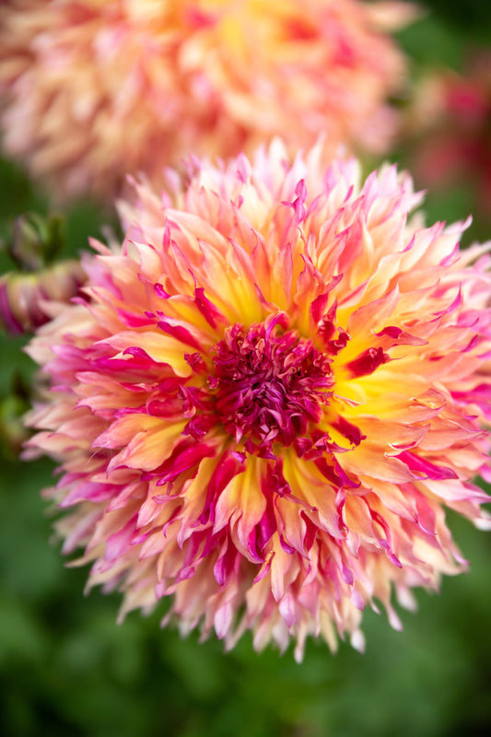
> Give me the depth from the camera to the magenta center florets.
roughly 29.9 centimetres
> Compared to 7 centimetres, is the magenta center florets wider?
nope
